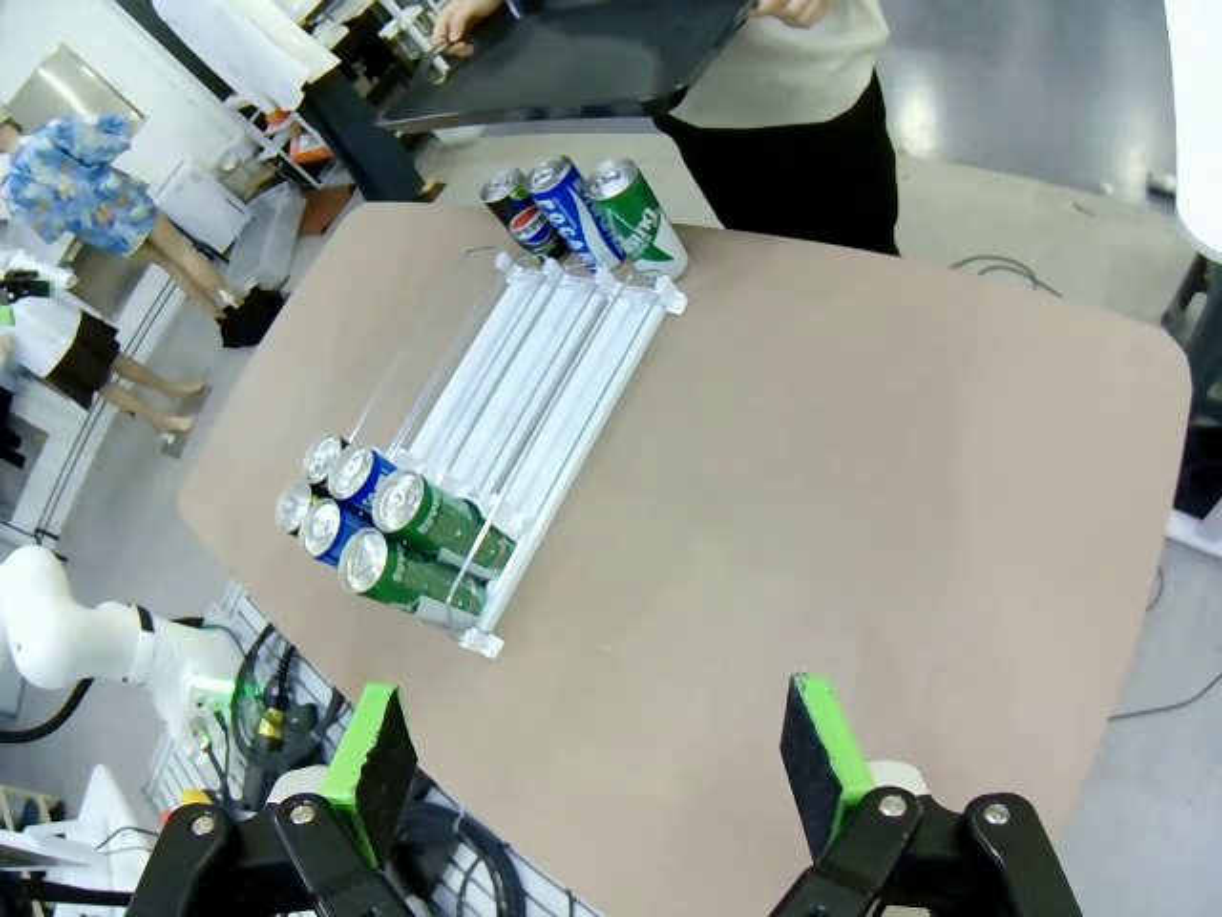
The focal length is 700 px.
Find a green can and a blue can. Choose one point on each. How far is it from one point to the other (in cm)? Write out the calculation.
Green can: pixel (417, 514), depth ~ 50.4 cm
Blue can: pixel (354, 478), depth ~ 54.9 cm
Difference across the image ~ 7.3 cm
Depth difference = 54.9 - 50.4 = 4.5 cm
Straight-line distance = sqrt(difference across the image**2 + depth difference**2) = sqrt(7.3**2 + 4.5**2) = 8.6 cm
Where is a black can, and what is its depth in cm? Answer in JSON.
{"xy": [506, 195], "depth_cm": 67.3}
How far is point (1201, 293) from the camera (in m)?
1.083
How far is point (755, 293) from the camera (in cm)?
62.1
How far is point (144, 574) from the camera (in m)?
2.629
